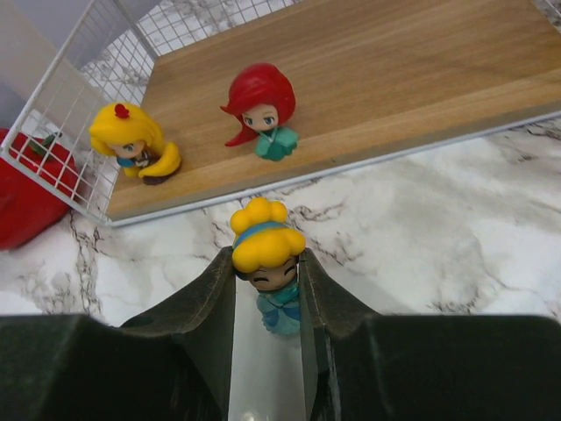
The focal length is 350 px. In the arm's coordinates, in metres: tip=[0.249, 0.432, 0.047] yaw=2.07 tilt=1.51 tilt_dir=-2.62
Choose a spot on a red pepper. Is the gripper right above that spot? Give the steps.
Red pepper: pixel (30, 208)
Spot straight below the gripper: (268, 257)
Offset right in the image ≈ -0.188 m
Offset up in the image ≈ 0.079 m
Image right, in the arm's axes = (cos(yaw), sin(yaw)) = (cos(2.07), sin(2.07)) = (-0.479, 0.878)
Image up, in the arm's axes = (-sin(yaw), cos(yaw)) = (-0.878, -0.479)
Move = offset right × image right + offset up × image up = -0.188 × (-0.479, 0.878) + 0.079 × (-0.878, -0.479) = (0.021, -0.203) m
Target = tip + move = (0.249, 0.432) + (0.021, -0.203) = (0.270, 0.229) m
Length of the move = √(0.021² + (-0.203)²) = 0.204 m
Lined up (within 0.02 m)? 0.204 ≥ 0.02, so no
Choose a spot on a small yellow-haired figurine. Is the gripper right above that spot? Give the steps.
Small yellow-haired figurine: pixel (124, 132)
Spot straight below the gripper: (268, 257)
Offset right in the image ≈ -0.077 m
Offset up in the image ≈ 0.080 m
Image right, in the arm's axes = (cos(yaw), sin(yaw)) = (cos(2.07), sin(2.07)) = (-0.479, 0.878)
Image up, in the arm's axes = (-sin(yaw), cos(yaw)) = (-0.878, -0.479)
Move = offset right × image right + offset up × image up = -0.077 × (-0.479, 0.878) + 0.080 × (-0.878, -0.479) = (-0.033, -0.106) m
Target = tip + move = (0.249, 0.432) + (-0.033, -0.106) = (0.216, 0.326) m
Length of the move = √((-0.033)² + (-0.106)²) = 0.111 m
Lined up (within 0.02 m)? 0.111 ≥ 0.02, so no
